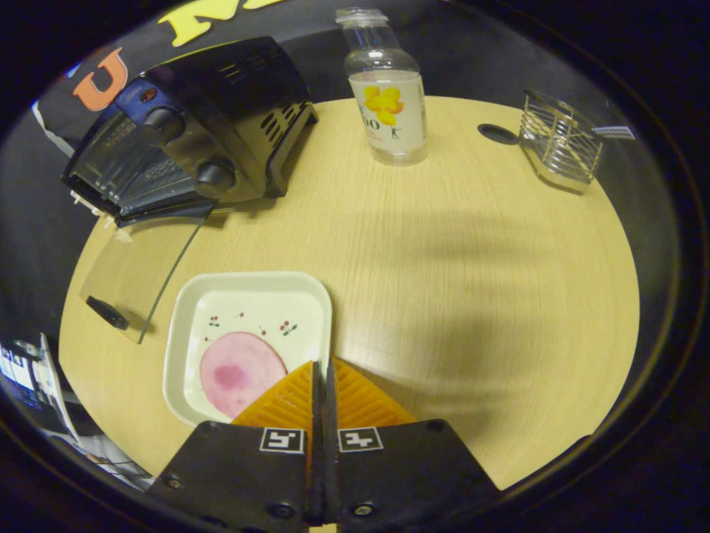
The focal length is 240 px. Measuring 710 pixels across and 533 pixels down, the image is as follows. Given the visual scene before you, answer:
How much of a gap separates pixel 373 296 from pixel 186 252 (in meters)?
0.210

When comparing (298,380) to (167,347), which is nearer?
(298,380)

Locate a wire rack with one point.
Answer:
(561, 148)

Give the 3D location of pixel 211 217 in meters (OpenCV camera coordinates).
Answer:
(-0.165, -0.067, 0.234)

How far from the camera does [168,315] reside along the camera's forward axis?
181 millimetres

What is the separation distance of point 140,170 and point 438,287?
507 millimetres

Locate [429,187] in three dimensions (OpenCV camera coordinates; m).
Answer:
(0.069, -0.080, 0.197)

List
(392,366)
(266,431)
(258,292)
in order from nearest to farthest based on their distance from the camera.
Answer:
(266,431)
(392,366)
(258,292)

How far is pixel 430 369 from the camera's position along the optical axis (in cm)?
13.0

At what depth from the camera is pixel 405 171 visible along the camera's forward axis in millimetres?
211

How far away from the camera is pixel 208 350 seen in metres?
0.148

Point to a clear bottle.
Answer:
(387, 96)

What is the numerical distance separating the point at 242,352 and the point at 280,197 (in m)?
0.170

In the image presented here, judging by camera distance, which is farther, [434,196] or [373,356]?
[434,196]

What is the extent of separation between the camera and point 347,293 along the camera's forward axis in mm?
164

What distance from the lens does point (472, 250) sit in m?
0.162

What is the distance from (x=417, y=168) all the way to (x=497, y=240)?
0.110 meters

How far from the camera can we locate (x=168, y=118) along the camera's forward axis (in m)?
0.091

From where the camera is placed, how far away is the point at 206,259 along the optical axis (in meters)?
0.204

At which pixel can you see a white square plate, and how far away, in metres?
(247, 280), 0.164 metres

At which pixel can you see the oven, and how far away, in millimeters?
[192, 126], 111 millimeters
